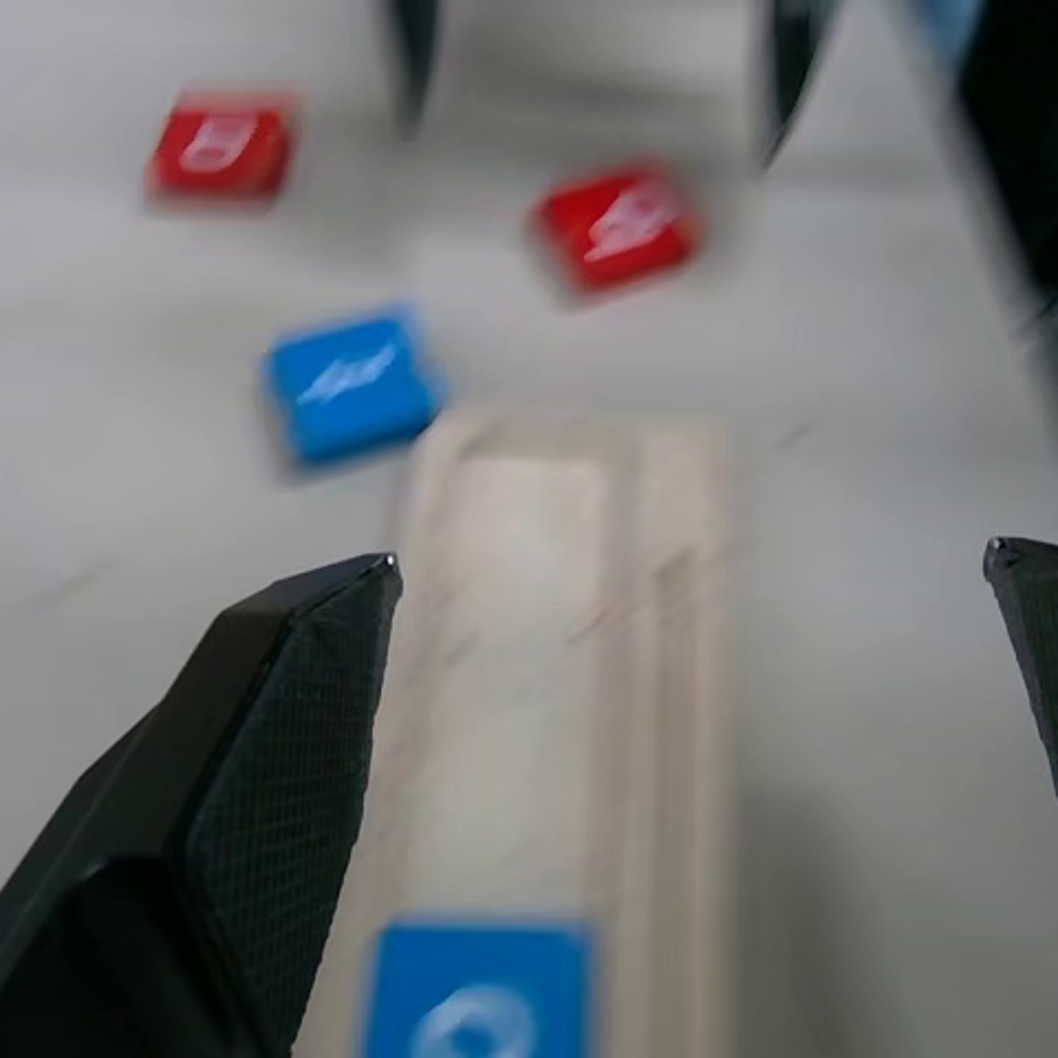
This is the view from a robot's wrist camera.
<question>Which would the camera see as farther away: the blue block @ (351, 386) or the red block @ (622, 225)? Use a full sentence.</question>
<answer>Ranking the blue block @ (351, 386) and the red block @ (622, 225) by depth, the farther comes out as the red block.</answer>
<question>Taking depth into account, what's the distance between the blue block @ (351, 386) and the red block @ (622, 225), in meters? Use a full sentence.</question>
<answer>The segment joining the blue block @ (351, 386) and the red block @ (622, 225) has a length of 0.08 metres.</answer>
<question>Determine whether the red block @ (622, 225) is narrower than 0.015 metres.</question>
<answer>Nope.</answer>
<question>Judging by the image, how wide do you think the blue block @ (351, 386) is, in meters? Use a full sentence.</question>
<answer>The breadth of the blue block @ (351, 386) is about 0.03 metres.</answer>
